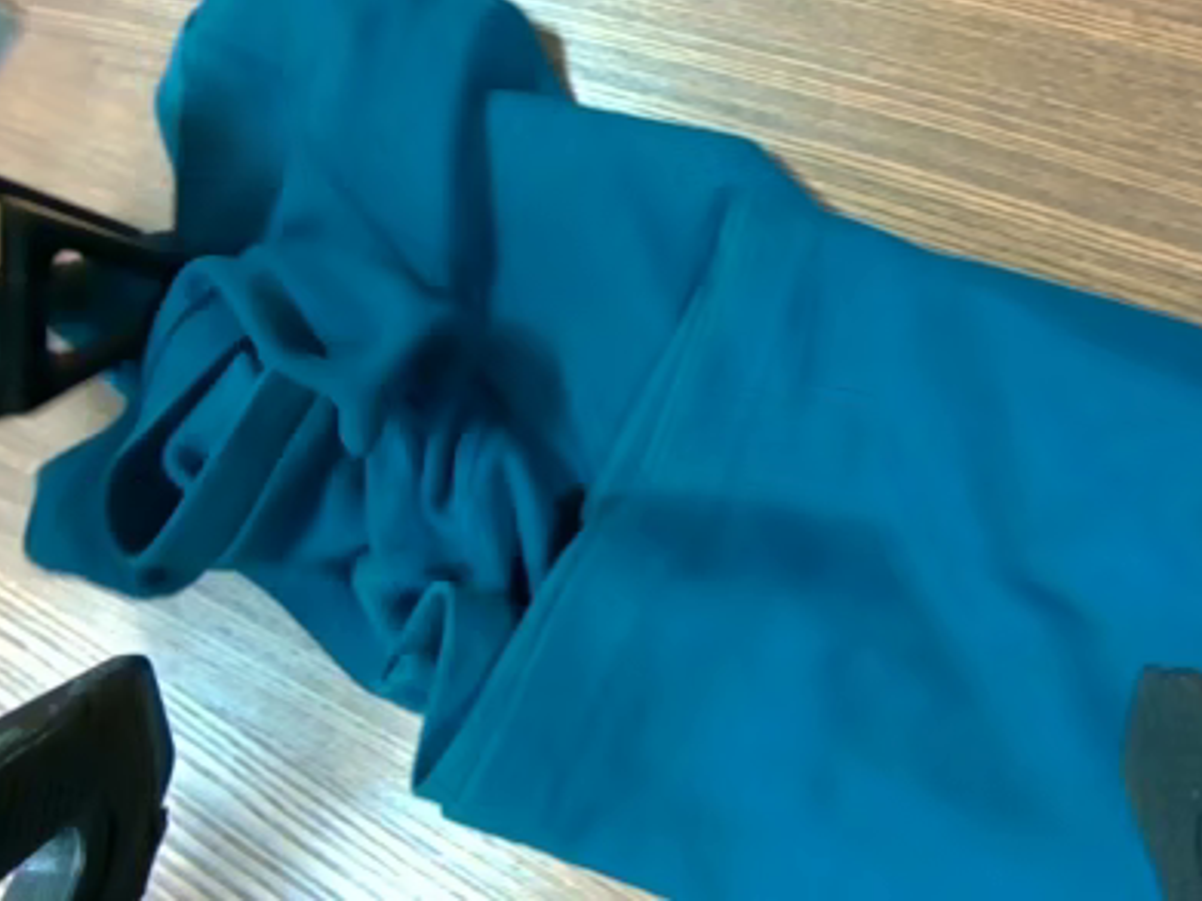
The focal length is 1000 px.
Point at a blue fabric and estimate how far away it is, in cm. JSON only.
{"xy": [748, 499], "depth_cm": 29.4}
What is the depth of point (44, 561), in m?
0.336
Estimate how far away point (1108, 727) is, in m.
0.256
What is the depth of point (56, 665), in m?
0.400
